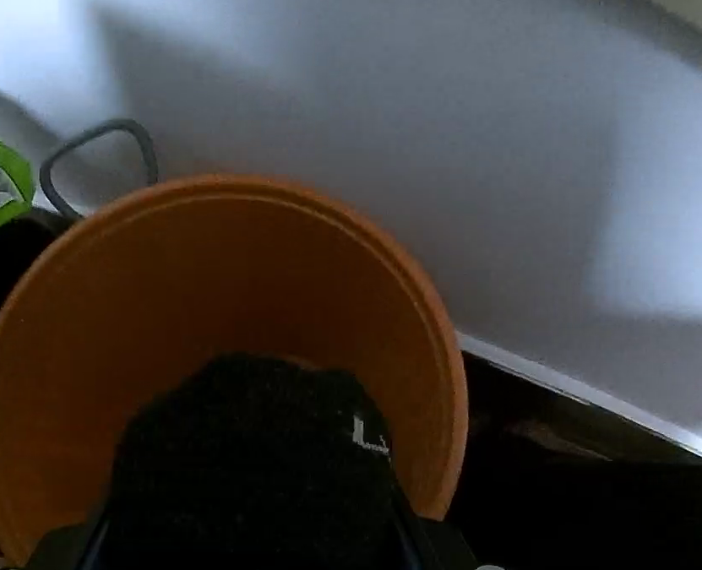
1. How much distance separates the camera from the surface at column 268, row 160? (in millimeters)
258 millimeters
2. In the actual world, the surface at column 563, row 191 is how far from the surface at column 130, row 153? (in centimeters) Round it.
24 centimeters
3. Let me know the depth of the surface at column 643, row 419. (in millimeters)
375 millimeters
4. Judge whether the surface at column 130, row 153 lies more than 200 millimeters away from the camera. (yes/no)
yes
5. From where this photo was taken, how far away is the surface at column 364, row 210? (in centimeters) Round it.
27 centimeters
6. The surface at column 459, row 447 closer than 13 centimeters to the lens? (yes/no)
no
